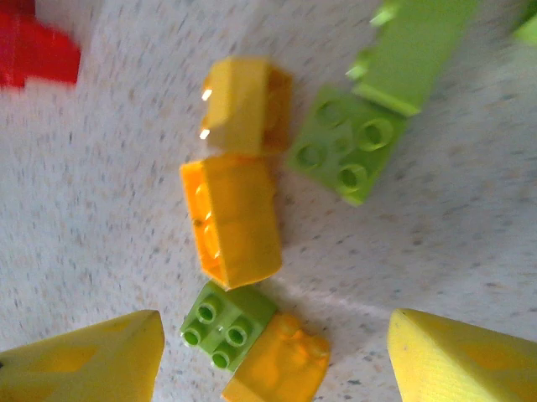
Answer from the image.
axial distance tip to the green brick at 225,322 ... 37 mm
lateral correction for the green brick at 225,322 ... left
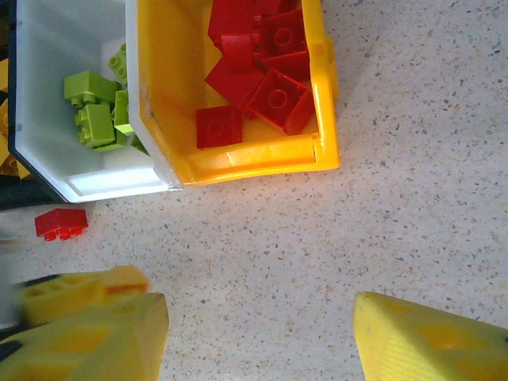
axial distance tip to the loose red lego at 60,223 ... 176 mm
lateral correction for the loose red lego at 60,223 ... left
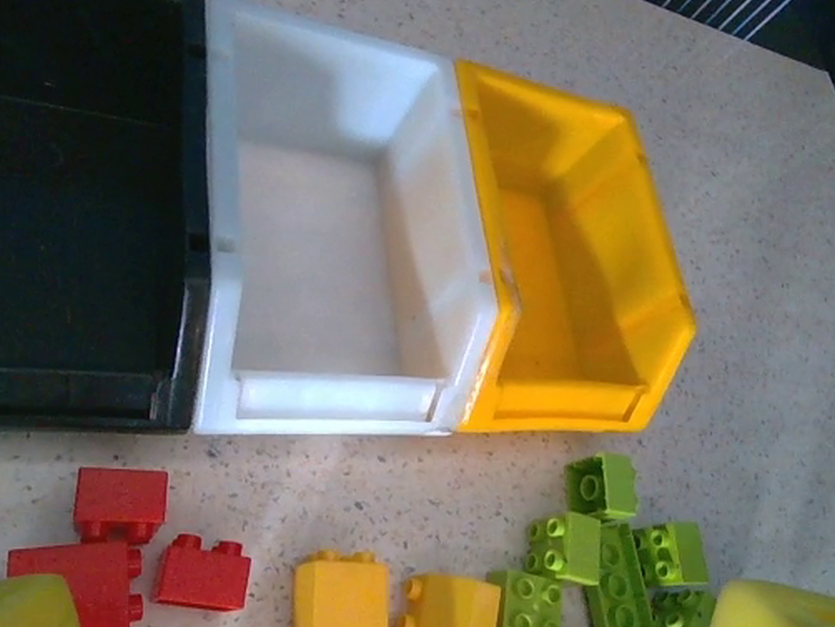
axial distance tip to the black bin at 32,394 ... 132 mm
lateral correction for the white bin at 325,401 ... left
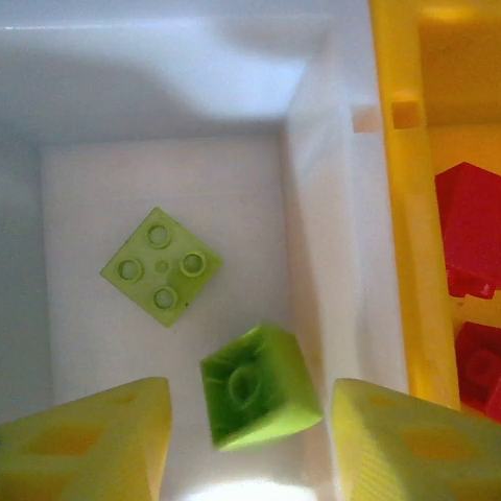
axial distance tip to the yellow-orange bin at 402,209 ... 22 mm
lateral correction for the flat green plate at 163,273 ... left
